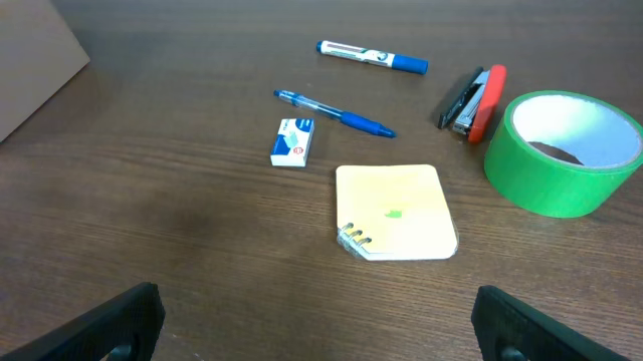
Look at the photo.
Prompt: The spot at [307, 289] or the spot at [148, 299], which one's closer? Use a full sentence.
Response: Of the two, the spot at [148, 299] and the spot at [307, 289], the one nearest the camera is the spot at [148, 299].

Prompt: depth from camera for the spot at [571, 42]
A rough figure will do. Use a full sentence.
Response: The estimated depth of the spot at [571, 42] from the camera is 0.39 m.

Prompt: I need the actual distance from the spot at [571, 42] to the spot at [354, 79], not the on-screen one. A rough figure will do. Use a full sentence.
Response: A straight line from the spot at [571, 42] to the spot at [354, 79] would be 0.27 m long.

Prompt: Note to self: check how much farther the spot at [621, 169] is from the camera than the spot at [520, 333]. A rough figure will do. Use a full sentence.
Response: The front-to-back separation from the spot at [520, 333] back to the spot at [621, 169] is 0.13 m.

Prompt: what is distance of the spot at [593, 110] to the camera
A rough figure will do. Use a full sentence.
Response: The spot at [593, 110] is at a depth of 0.25 m.

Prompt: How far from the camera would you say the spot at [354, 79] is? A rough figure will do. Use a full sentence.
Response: The distance from the camera to the spot at [354, 79] is 0.38 m.

